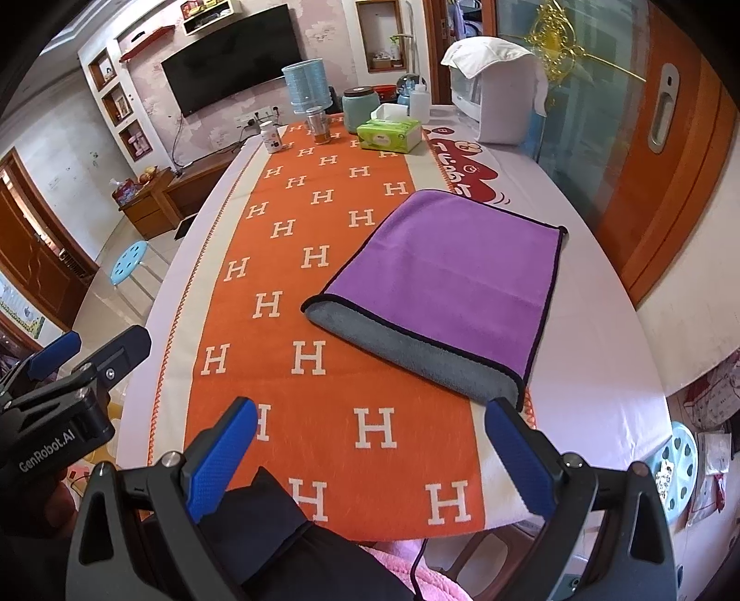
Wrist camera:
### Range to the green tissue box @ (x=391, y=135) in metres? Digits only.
0.557

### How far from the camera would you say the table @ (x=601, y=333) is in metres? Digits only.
0.300

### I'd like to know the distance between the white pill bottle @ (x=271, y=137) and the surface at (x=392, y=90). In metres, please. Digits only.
1.267

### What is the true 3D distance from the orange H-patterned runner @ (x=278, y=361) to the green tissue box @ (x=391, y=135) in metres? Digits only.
0.548

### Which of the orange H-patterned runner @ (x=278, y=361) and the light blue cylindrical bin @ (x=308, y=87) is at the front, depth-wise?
orange H-patterned runner

